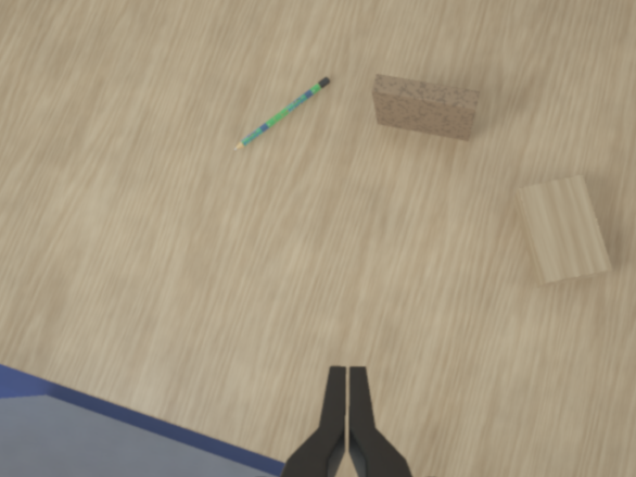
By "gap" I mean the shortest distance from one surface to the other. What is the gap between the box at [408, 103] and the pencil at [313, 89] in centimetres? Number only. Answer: 6.0
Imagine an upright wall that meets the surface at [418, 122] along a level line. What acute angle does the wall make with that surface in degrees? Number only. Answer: 0
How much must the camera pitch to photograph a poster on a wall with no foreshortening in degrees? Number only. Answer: 72
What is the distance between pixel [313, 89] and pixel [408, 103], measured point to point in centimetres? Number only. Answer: 11.4
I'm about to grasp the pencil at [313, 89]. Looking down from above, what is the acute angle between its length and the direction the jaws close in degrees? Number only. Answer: 38
